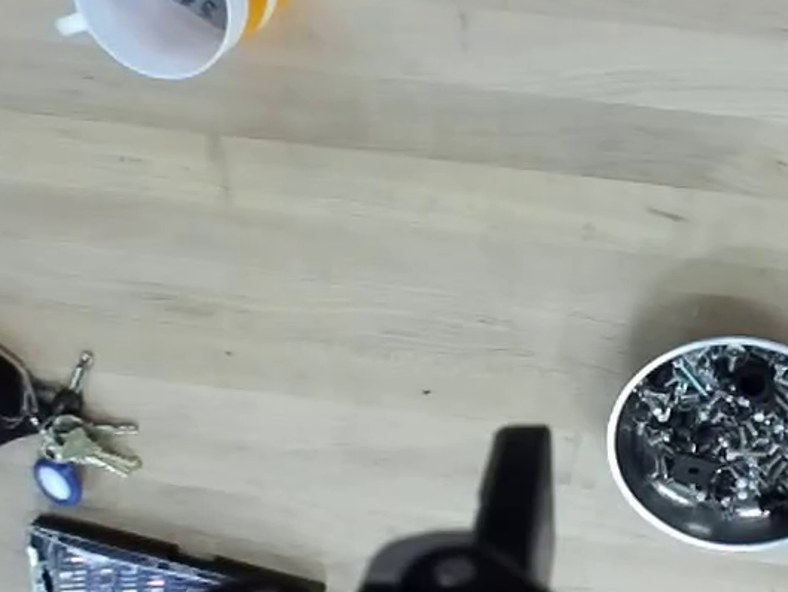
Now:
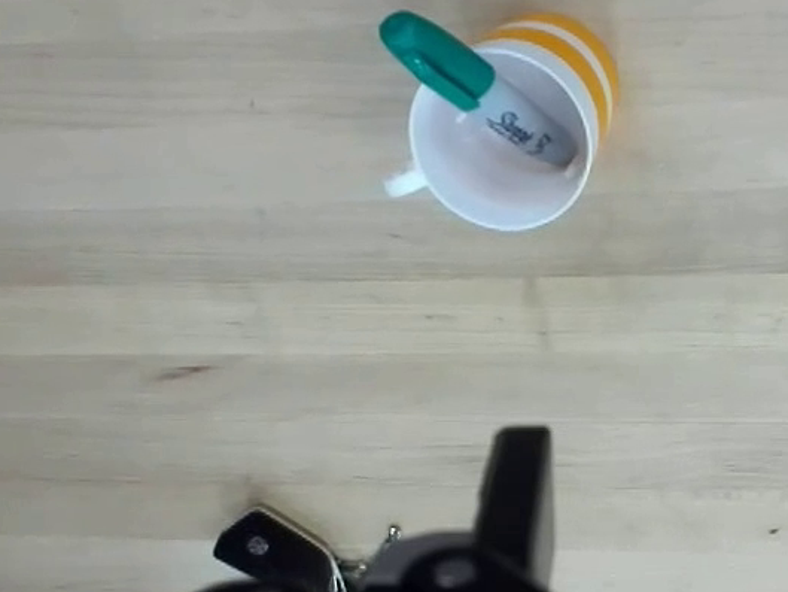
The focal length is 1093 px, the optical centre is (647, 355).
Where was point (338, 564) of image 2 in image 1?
[32, 382]
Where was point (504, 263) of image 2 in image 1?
[191, 117]
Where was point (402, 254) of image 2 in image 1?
[98, 97]
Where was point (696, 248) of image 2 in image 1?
[361, 127]
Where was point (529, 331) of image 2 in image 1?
[213, 184]
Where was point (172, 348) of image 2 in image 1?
out of view
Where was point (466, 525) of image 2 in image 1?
[154, 358]
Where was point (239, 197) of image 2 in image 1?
out of view
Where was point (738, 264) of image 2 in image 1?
[397, 146]
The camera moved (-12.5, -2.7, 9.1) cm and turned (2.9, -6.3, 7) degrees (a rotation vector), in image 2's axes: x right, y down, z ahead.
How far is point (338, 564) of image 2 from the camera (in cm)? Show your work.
In image 1: (32, 382)
Lens distortion: small
With the camera's turn undone = (32, 382) rotated by (-2.9, 6.3, -7) degrees = (190, 499)
Shift in x = 190 - 338 = -148 px
Pixels from centre = 190 - 647 = -457 px
Depth = (focal length * move right - pixels from centre * move ahead) / shift = (1093 * (-12.5) - (-457) * 9.1) / (-148) = (-13662.5 - (-4158.7)) / (-148) = -9503.8 / (-148) = 64.2 cm
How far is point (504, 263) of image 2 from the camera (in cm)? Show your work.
In image 1: (191, 117)
Lens distortion: small
With the camera's turn undone = (191, 117) rotated by (-2.9, 6.3, -7) degrees = (309, 230)
Shift in x = 309 - 504 = -195 px
Pixels from centre = 309 - 647 = -338 px
Depth = (focal length * move right - pixels from centre * move ahead) / shift = (1093 * (-12.5) - (-338) * 9.1) / (-195) = (-13662.5 - (-3075.8)) / (-195) = -10586.7 / (-195) = 54.3 cm
